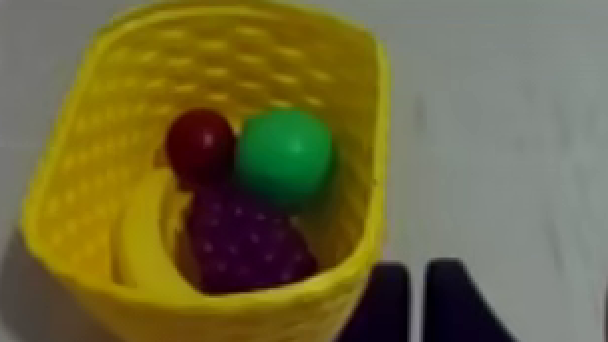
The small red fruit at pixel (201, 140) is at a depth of 19 inches.
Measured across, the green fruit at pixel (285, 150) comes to 2 inches.
